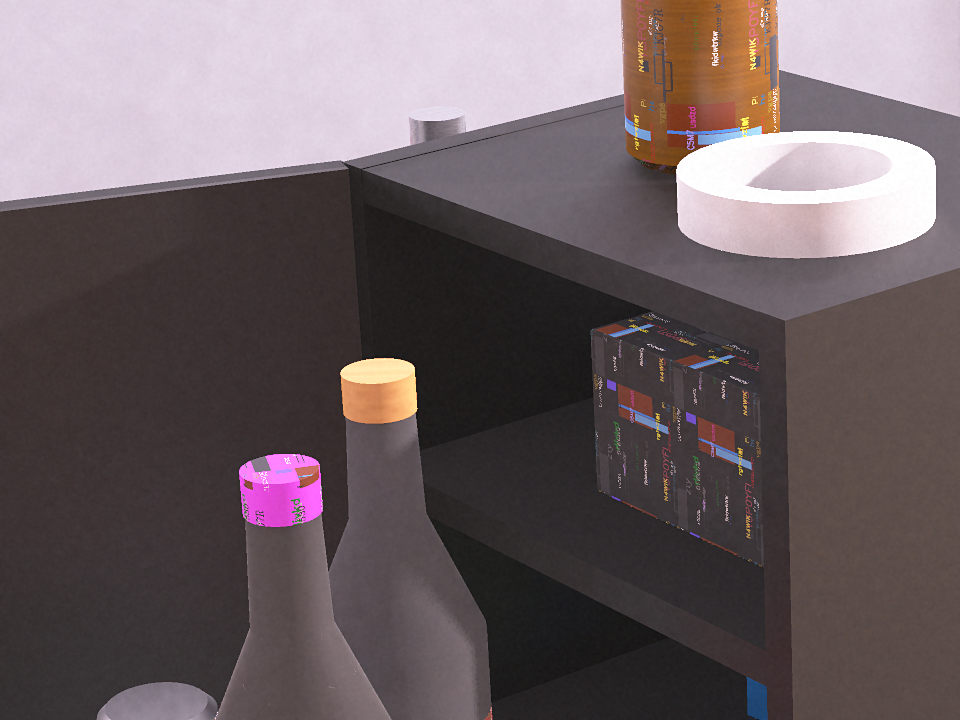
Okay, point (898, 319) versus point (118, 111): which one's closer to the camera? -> Point (898, 319) is in front.
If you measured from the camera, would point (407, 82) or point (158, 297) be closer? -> Point (158, 297) is the nearer one.
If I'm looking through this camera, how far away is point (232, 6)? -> Somewhere near 12.7 feet.
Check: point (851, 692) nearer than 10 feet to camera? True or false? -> True
